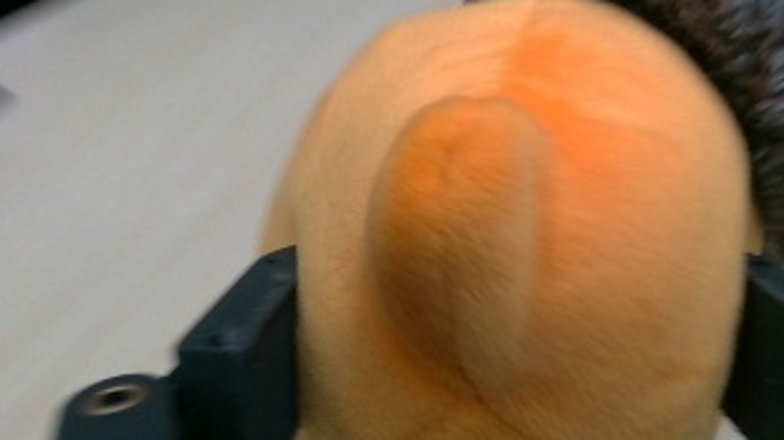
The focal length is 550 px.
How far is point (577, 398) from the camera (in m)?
0.068
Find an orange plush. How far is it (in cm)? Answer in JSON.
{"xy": [512, 213], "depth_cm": 6.5}
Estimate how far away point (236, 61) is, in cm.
35.8
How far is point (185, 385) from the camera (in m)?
0.066
